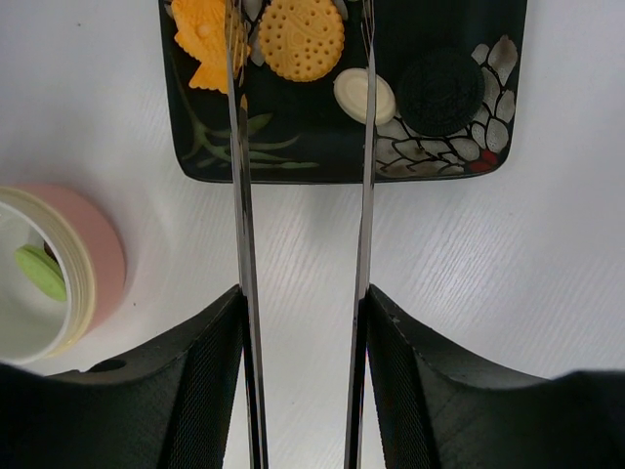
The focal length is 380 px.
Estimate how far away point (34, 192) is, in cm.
23.3
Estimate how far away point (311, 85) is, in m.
0.23
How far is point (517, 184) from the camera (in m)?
0.23
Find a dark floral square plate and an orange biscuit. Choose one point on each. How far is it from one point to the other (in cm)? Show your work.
Dark floral square plate: pixel (305, 142), depth: about 22.9 cm
Orange biscuit: pixel (303, 33), depth: about 21.1 cm
Difference in the image plane: about 5.6 cm
Depth difference = 22.9 - 21.1 = 1.8 cm
Straight-line distance = sqrt(difference in the image plane^2 + depth difference^2) = sqrt(5.6^2 + 1.8^2) = 5.9 cm
